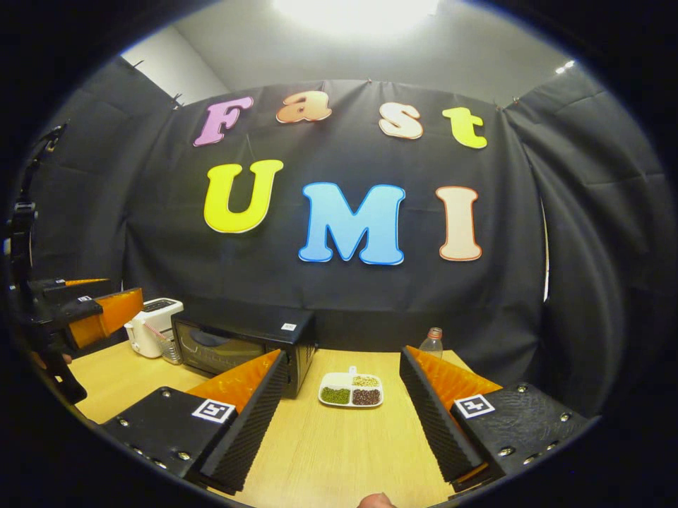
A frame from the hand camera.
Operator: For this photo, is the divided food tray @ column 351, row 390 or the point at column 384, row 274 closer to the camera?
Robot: the divided food tray @ column 351, row 390
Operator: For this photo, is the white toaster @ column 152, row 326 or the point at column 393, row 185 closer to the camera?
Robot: the white toaster @ column 152, row 326
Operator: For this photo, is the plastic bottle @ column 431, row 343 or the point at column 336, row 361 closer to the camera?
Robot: the plastic bottle @ column 431, row 343
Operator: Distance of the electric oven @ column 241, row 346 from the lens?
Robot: approximately 40.6 cm
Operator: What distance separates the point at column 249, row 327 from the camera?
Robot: approximately 44.9 cm
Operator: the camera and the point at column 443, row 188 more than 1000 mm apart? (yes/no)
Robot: no
